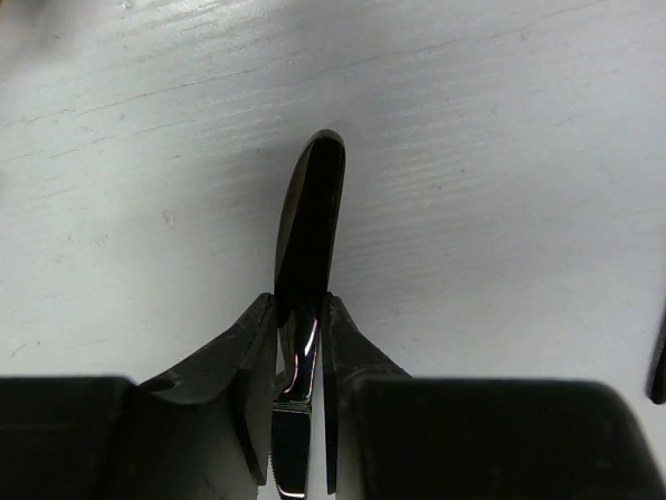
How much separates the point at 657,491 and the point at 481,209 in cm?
12.6

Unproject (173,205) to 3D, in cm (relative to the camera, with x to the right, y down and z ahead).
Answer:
(-5.3, -1.5, 14.5)

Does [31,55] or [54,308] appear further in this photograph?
[54,308]

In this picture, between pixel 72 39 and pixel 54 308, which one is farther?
pixel 54 308

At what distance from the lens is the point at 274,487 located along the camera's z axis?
8.95 inches

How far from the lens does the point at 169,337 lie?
0.17 meters

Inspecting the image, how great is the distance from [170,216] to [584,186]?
0.454ft

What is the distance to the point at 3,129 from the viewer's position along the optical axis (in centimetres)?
13.0

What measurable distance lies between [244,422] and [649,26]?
0.475 feet

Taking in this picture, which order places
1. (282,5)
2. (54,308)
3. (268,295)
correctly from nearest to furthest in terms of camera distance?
(282,5) < (268,295) < (54,308)

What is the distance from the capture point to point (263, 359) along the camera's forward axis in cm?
9.8

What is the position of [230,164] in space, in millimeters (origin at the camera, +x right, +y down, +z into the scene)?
(-33, -27, 139)

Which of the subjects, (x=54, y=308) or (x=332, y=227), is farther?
(x=54, y=308)

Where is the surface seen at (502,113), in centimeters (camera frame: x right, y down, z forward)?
(5.1, -4.1, 13.4)

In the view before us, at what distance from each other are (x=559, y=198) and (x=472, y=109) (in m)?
0.04

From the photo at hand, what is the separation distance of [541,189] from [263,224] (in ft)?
0.31

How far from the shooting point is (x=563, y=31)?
123 millimetres

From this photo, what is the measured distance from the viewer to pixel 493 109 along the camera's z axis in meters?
0.13

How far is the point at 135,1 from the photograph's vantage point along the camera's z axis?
11.5 centimetres

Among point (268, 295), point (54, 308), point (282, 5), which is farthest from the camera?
point (54, 308)

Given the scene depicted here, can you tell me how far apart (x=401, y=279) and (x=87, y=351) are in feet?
0.43

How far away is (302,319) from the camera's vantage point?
0.471 ft

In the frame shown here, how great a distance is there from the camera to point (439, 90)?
129 mm
